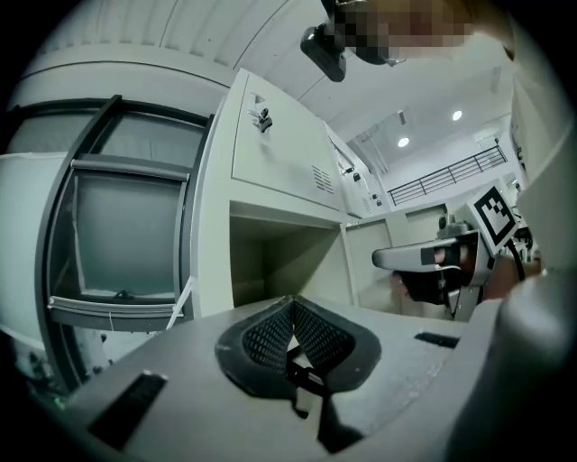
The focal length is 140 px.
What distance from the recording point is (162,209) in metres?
0.649

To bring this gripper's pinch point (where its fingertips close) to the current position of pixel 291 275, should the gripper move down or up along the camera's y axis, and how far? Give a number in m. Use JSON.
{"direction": "down", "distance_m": 0.102}

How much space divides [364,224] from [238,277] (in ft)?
1.573

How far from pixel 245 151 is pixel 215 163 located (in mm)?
55

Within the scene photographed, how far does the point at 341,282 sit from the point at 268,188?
0.273 m

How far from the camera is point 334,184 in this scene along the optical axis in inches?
13.40

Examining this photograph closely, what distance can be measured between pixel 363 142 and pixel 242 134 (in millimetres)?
5590

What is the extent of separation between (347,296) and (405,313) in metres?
0.135

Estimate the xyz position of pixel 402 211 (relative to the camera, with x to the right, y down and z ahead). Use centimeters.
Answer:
(24.0, -3.8, 23.9)

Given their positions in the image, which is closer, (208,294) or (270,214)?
(208,294)

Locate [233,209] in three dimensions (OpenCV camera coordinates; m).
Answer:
(-0.068, -0.024, 0.159)

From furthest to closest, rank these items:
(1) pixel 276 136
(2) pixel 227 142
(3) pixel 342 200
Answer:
1. (3) pixel 342 200
2. (1) pixel 276 136
3. (2) pixel 227 142

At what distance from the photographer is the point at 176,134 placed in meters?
0.807

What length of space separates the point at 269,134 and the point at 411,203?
23.191ft

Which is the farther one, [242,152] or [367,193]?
[367,193]

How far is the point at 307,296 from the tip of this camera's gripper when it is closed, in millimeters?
313

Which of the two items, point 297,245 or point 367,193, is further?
point 367,193

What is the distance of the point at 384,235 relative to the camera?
0.258 m

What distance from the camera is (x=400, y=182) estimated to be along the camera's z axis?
4957mm

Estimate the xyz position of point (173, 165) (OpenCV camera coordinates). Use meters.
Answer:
(-0.730, -0.406, 0.659)

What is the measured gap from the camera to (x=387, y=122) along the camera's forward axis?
127.97 inches

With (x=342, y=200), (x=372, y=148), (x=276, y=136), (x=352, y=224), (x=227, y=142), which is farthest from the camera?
(x=372, y=148)

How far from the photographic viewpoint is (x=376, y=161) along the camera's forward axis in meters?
4.974

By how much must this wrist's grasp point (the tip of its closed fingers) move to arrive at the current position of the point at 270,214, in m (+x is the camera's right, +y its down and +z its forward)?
(-0.034, -0.076, 0.083)

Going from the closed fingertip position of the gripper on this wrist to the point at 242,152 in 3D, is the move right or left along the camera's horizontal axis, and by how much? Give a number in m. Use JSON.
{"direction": "left", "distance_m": 0.075}

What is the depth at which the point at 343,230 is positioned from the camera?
0.293 m

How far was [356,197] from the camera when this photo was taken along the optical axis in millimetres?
420
